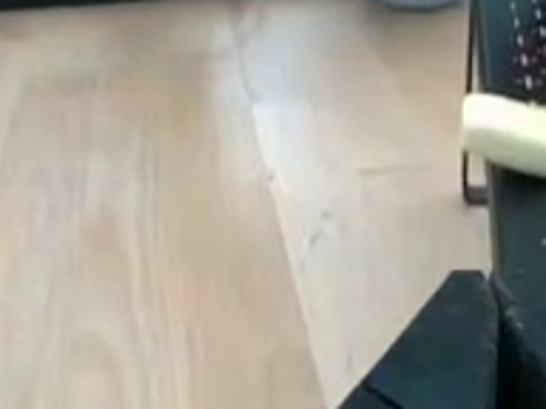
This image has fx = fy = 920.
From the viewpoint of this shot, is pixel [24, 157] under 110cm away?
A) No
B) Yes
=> B)
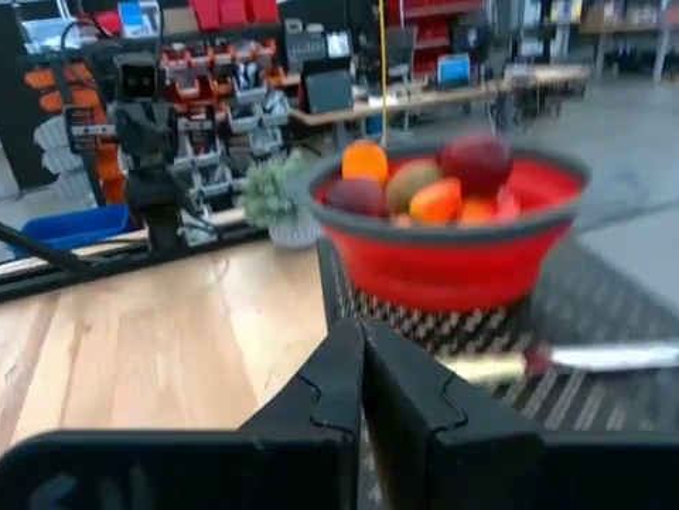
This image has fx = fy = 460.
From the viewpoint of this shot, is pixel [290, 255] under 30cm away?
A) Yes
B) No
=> B)
